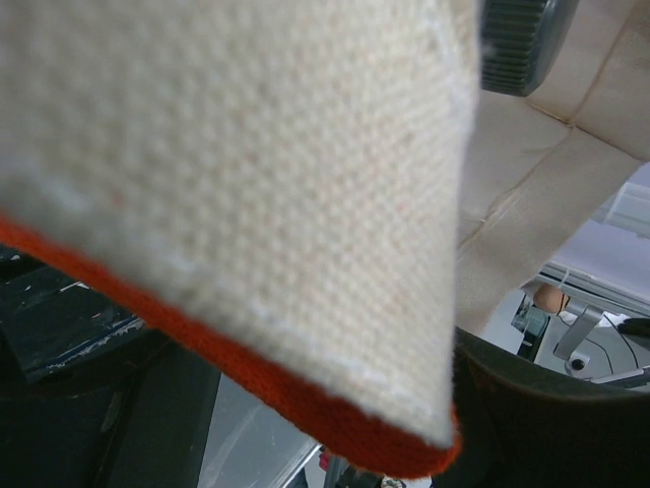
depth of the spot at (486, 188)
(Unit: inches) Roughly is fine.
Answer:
6
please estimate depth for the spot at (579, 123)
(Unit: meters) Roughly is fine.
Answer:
0.15
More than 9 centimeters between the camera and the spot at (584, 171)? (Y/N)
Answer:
Y.
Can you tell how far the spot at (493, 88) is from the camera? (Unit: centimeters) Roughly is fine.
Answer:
10
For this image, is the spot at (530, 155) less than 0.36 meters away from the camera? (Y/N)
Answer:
Y.
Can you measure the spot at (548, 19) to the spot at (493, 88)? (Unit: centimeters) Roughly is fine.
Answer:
2
